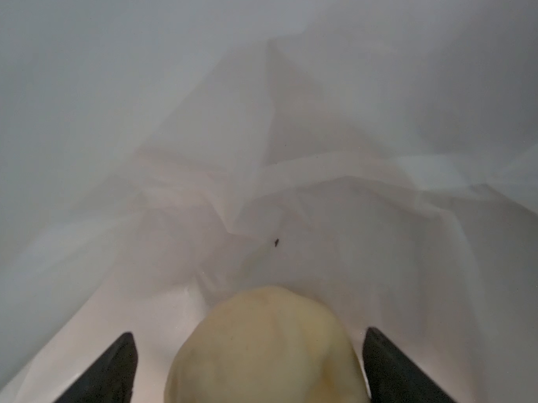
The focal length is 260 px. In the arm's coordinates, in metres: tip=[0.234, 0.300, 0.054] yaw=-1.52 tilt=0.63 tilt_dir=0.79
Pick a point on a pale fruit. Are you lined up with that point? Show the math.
Pale fruit: at (266, 356)
Where the gripper would land if it went straight down: (242, 342)
Gap right in the image ~ 0.011 m
Gap up in the image ~ 0.001 m
Image right, in the arm's axes = (cos(yaw), sin(yaw)) = (cos(-1.52), sin(-1.52)) = (0.051, -0.999)
Image up, in the arm's axes = (-sin(yaw), cos(yaw)) = (0.999, 0.051)
Move = gap right * image right + gap up * image up = 0.011 * (0.051, -0.999) + 0.001 * (0.999, 0.051) = (0.002, -0.011) m
Goal = tip + move = (0.234, 0.300) + (0.002, -0.011) = (0.236, 0.289) m
Distance to move = sqrt(0.002**2 + (-0.011)**2) = 0.011 m
Lined up (within 0.02 m)? 0.011 < 0.02, so yes
